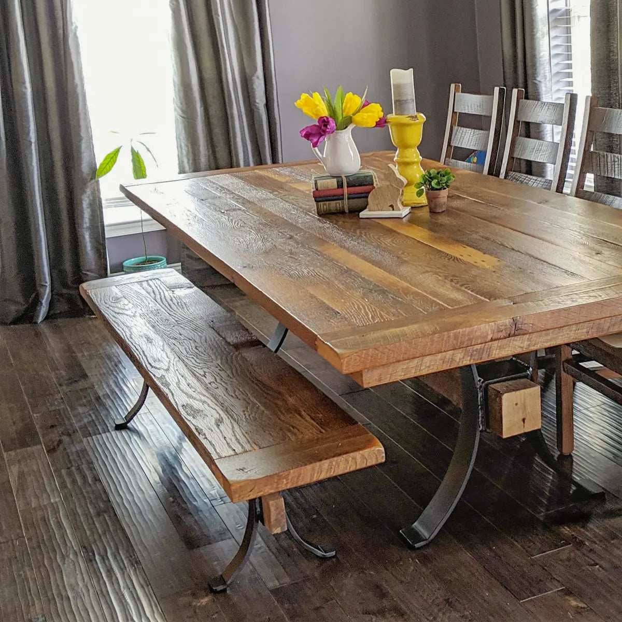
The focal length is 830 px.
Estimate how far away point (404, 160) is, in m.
2.500
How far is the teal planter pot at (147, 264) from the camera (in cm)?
440.2
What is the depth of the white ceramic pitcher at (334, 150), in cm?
258.0
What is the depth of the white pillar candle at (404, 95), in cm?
242.4
